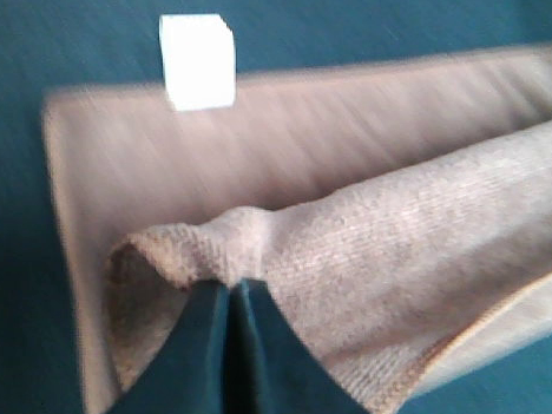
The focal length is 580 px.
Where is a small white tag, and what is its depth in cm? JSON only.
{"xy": [197, 59], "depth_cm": 25.9}
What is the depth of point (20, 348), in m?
0.199
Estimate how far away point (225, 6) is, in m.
0.274
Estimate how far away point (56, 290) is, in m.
0.209
